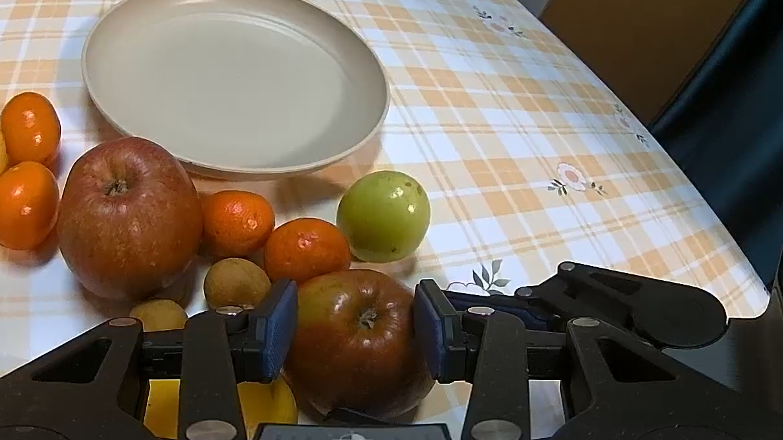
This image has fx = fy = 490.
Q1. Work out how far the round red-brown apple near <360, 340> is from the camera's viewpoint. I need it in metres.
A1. ~0.144 m.

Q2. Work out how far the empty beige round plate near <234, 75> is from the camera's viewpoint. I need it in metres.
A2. ~0.310 m.

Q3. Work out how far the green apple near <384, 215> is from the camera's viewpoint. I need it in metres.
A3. ~0.227 m.

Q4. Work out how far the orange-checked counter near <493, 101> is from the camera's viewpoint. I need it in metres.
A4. ~0.402 m.

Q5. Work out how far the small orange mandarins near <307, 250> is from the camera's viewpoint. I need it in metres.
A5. ~0.203 m.

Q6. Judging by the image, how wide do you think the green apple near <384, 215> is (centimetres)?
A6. ~4.7 cm.

